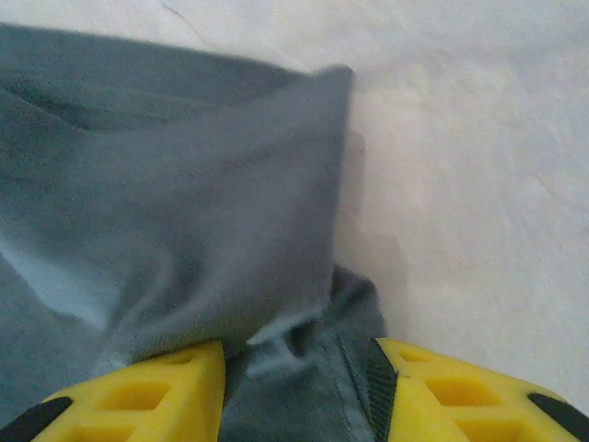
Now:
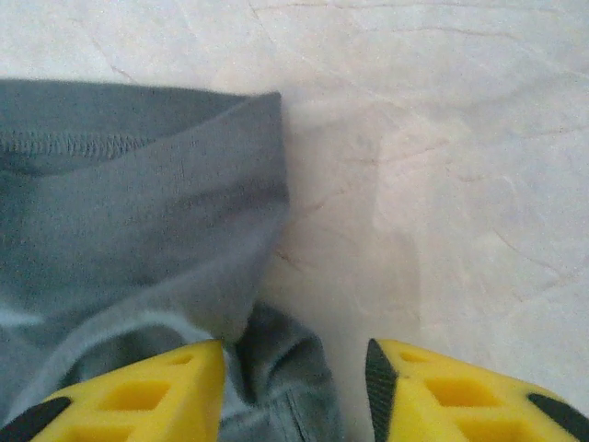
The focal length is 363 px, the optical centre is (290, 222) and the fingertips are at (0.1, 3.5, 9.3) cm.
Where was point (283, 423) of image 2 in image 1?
[332, 363]
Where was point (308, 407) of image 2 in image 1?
[358, 345]
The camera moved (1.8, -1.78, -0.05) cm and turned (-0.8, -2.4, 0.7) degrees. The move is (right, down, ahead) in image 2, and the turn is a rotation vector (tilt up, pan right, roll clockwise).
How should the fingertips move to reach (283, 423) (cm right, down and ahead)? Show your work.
In image 1: (332, 363)
Lens distortion: small
With the camera's turn undone = (332, 363) rotated by (0.8, 2.4, -0.7) degrees = (349, 357)
Parallax in x = 349 - 283 = 66 px
Pixels from centre = 349 - 290 = 59 px
Depth = (focal length * move right - pixels from centre * move ahead) / parallax = (363 * 1.8 - 59 * (-0.05)) / 66 = (653.4 - (-2.95)) / 66 = 656.35 / 66 = 9.9 cm
Right of the camera = (x - centre x) * depth / focal length = (283 - 290) * 9.9 / 363 = -0.2 cm
Down from the camera = (y - centre y) * depth / focal length = (423 - 222) * 9.9 / 363 = 5.5 cm
Offset = (right, down, depth) - fingertips = (-0.2, 5.5, 9.9) - (0.1, 3.5, 9.3) = (-0.3, 2.0, 0.6) cm
Between the fingers? no
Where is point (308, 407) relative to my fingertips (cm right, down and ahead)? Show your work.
In image 1: (358, 345)
Lens distortion: small
With the camera's turn undone = (358, 345) rotated by (0.8, 2.4, -0.7) degrees = (375, 340)
Parallax in x = 375 - 308 = 67 px
Pixels from centre = 375 - 290 = 85 px
Depth = (focal length * move right - pixels from centre * move ahead) / parallax = (363 * 1.8 - 85 * (-0.05)) / 67 = (653.4 - (-4.25)) / 67 = 657.65 / 67 = 9.8 cm
Right of the camera = (x - centre x) * depth / focal length = (308 - 290) * 9.8 / 363 = 0.5 cm
Down from the camera = (y - centre y) * depth / focal length = (407 - 222) * 9.8 / 363 = 5.0 cm
Offset = (right, down, depth) - fingertips = (0.5, 5.0, 9.8) - (0.1, 3.5, 9.3) = (0.4, 1.5, 0.5) cm
Between the fingers? maybe
